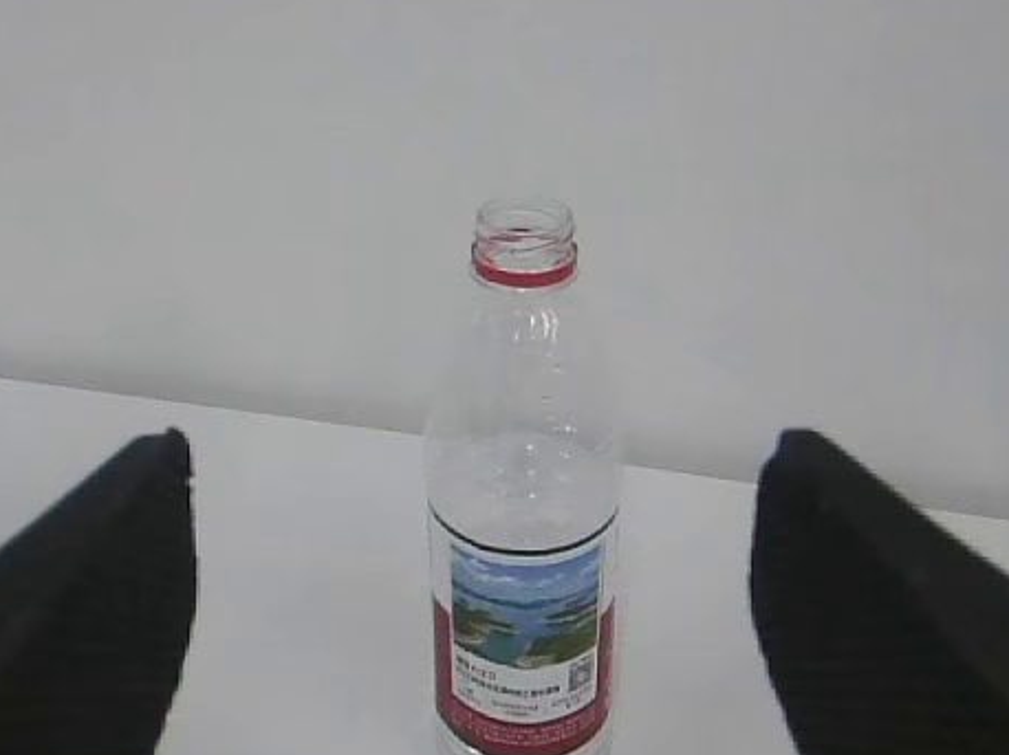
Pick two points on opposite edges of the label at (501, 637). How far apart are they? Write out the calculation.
Real size ≈ 5.9 cm
Edge pixels: (434, 636), (610, 640)
Size in pixels = √((610 - 434)² + (640 - 636)²) = 176 px
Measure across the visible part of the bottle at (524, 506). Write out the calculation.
Real size ≈ 5.8 cm
Edge pixels: (430, 506), (617, 506)
Size in pixels = 617 - 430 = 187 px
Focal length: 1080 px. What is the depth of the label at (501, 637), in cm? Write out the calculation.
Depth = focal length · real size / size in pixels = 1080 · 5.9 / 176 = 36.2 cm
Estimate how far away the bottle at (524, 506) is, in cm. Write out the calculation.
Depth = focal length · real size / size in pixels = 1080 · 5.8 / 187 = 33.5 cm
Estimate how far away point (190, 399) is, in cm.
65.2
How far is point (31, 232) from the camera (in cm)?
62.5
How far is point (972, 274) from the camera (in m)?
0.505
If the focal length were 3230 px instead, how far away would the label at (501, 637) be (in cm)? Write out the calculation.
Depth = focal length · real size / size in pixels = 3230 · 5.9 / 176 = 108.3 cm
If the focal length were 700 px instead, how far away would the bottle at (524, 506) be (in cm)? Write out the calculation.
Depth = focal length · real size / size in pixels = 700 · 5.8 / 187 = 21.7 cm
